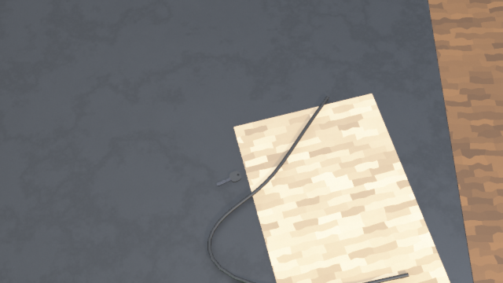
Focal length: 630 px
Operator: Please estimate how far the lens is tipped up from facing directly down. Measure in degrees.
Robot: 29 degrees
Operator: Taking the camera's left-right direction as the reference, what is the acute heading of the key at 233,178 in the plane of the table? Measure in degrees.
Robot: 26 degrees
